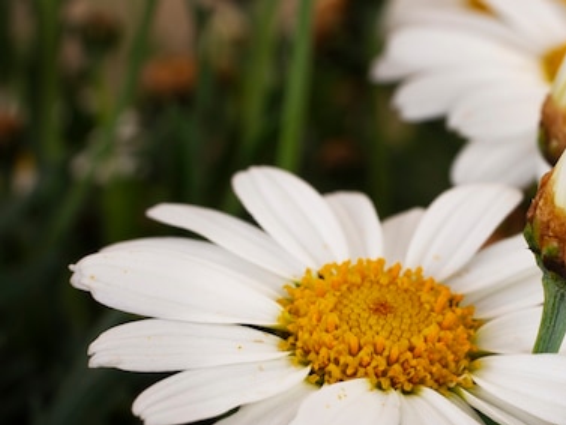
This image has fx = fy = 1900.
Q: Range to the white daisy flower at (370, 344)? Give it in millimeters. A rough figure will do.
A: 161mm.
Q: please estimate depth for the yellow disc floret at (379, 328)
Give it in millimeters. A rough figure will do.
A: 164mm.
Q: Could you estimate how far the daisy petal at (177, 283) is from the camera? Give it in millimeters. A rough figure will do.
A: 162mm.
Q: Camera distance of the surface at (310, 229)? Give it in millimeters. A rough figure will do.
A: 174mm.
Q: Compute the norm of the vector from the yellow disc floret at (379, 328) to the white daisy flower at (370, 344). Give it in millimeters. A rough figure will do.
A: 3mm.
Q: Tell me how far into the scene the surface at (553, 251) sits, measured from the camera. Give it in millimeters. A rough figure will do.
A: 147mm.
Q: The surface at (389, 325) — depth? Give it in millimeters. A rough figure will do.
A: 164mm.
